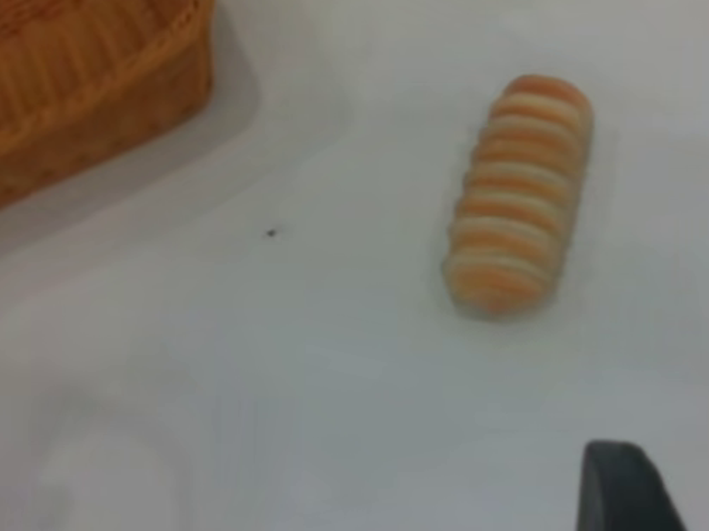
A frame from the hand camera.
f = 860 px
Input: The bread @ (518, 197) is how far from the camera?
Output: 45.2 centimetres
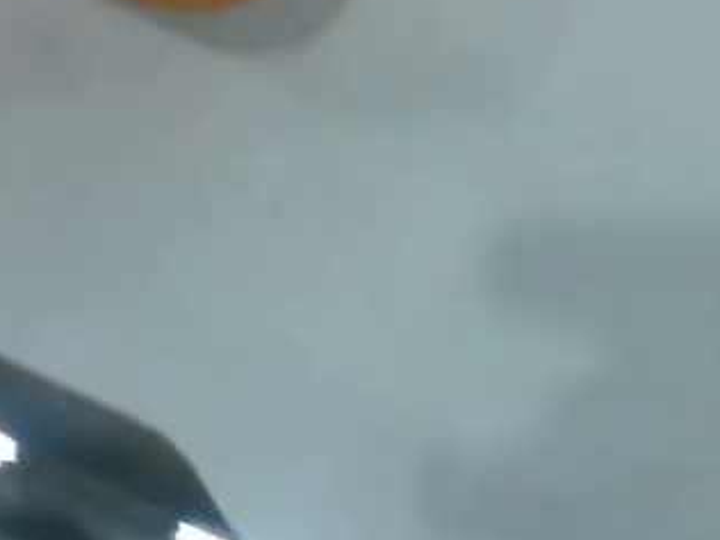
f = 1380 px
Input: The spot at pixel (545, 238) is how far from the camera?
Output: 46.6 centimetres
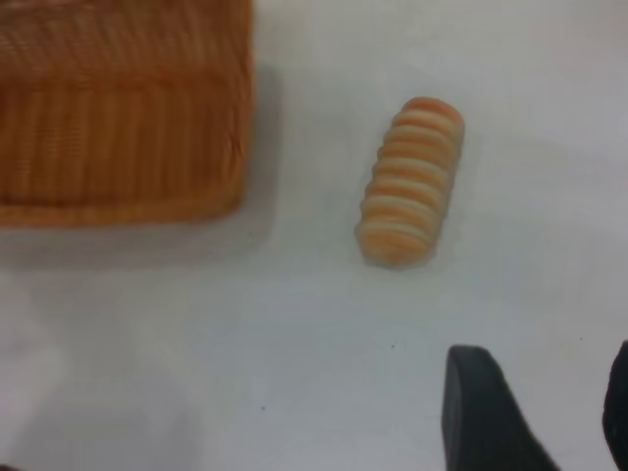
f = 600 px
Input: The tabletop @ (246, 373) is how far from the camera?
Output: 44.7 centimetres
